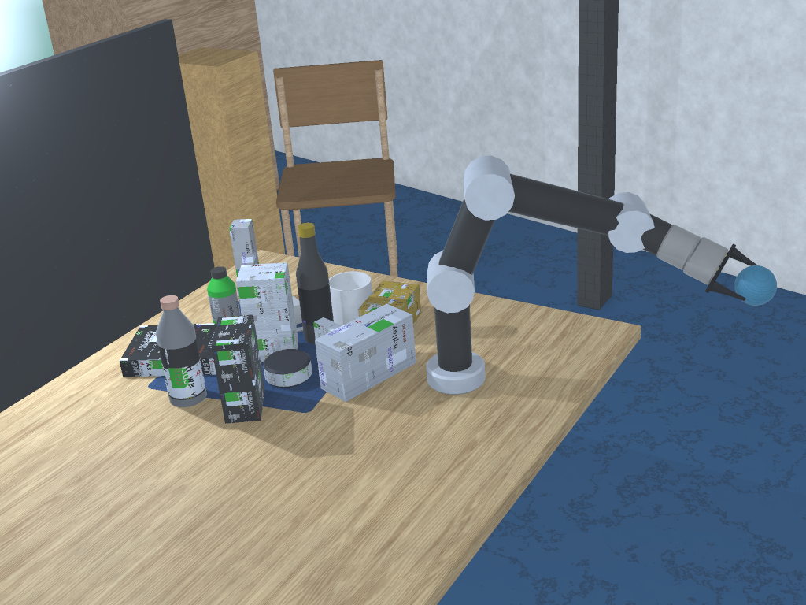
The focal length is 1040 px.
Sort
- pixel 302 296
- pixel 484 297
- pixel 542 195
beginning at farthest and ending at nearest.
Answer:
pixel 484 297
pixel 302 296
pixel 542 195

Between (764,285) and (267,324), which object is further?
(267,324)

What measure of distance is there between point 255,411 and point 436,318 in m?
0.342

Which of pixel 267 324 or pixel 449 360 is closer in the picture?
pixel 449 360

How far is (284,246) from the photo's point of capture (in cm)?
458.6

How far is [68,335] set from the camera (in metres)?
2.156

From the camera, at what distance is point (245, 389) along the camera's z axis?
67.93 inches

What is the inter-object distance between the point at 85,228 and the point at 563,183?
2678mm

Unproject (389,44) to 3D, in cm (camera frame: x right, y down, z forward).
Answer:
(-6.4, -120.0, 484.2)

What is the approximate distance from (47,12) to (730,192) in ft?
9.460

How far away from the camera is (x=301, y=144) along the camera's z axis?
558.4 centimetres

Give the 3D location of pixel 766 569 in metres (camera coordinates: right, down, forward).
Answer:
(0.906, 0.664, 2.592)

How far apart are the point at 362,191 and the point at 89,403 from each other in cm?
211.0

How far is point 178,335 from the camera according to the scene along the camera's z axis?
1.750 m

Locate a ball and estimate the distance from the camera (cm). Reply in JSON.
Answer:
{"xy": [756, 285], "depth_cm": 169.2}

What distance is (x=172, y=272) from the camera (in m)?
2.393

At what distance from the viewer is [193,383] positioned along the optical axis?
1796 millimetres

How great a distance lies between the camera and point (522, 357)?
73.96 inches
